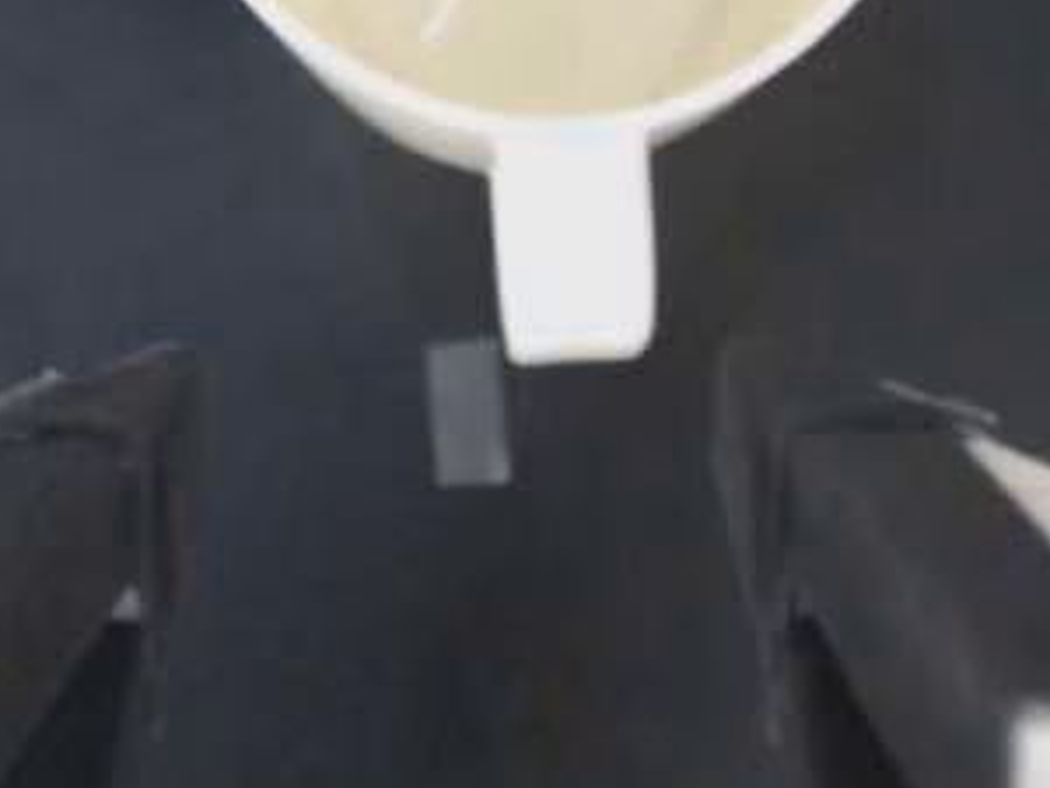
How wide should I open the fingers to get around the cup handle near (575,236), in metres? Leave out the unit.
0.016
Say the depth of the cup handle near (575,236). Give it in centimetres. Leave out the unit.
22.7
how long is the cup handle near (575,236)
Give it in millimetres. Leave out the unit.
24
